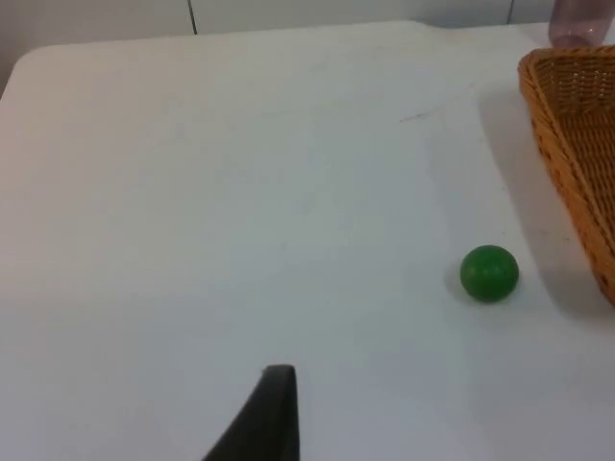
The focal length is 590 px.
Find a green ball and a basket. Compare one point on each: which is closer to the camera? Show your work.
Green ball: at (490, 269), depth ≈ 44.8 cm
Basket: at (567, 84), depth ≈ 59.4 cm
Compare the depths: 44.8 < 59.4
Answer: green ball
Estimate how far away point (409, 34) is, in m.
0.739
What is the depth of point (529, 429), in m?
0.402
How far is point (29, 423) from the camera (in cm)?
41.3
